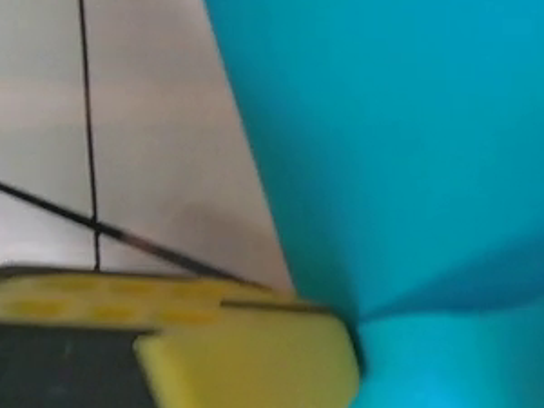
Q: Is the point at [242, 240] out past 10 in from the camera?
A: no
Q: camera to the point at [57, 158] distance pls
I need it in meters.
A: 0.237
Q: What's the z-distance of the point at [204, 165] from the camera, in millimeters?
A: 168
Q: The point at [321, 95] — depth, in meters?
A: 0.131
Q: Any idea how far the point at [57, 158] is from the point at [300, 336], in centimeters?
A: 14.1
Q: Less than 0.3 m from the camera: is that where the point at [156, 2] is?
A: yes
